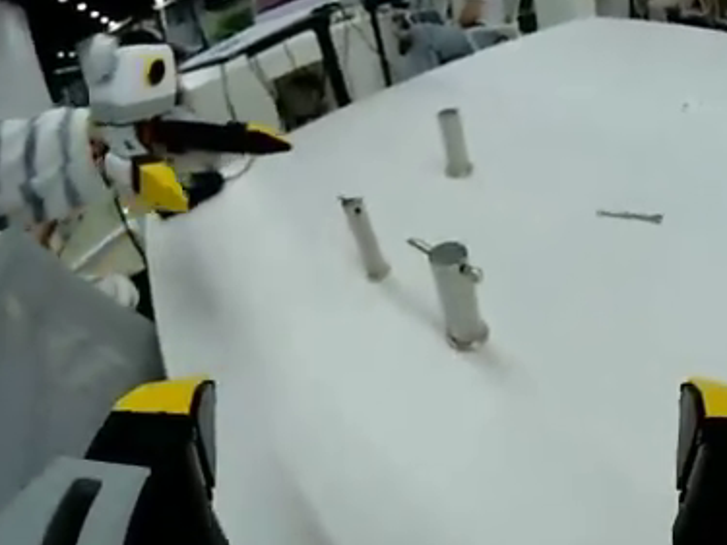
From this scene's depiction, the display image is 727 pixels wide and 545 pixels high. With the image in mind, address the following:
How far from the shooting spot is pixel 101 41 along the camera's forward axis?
0.830 ft

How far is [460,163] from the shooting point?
14.46 inches

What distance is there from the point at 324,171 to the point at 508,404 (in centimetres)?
35.7

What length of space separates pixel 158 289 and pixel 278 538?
290 millimetres

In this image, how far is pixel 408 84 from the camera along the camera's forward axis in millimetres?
674

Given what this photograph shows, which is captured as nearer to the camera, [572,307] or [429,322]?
[572,307]

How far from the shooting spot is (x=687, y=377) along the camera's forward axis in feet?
0.520

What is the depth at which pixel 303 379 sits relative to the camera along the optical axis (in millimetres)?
251

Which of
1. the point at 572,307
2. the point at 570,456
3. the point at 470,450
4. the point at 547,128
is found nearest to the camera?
the point at 570,456

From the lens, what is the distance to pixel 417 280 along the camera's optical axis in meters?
0.286

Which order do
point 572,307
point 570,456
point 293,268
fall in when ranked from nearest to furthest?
point 570,456 → point 572,307 → point 293,268

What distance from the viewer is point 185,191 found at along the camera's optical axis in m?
0.525

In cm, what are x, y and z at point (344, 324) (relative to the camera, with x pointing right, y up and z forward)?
(-1.3, -3.5, 27.6)

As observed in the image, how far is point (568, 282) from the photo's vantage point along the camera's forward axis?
238 millimetres

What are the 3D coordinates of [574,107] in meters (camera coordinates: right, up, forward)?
(0.255, 0.198, 0.425)

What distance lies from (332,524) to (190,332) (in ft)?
0.663

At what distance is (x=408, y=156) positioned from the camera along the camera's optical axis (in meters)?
0.443

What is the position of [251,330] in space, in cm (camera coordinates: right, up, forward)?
(-8.5, -4.5, 30.0)

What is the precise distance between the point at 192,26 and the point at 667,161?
569.0 centimetres

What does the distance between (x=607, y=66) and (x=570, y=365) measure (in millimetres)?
556

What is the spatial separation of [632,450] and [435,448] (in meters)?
0.095

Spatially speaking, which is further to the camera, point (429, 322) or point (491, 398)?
point (429, 322)
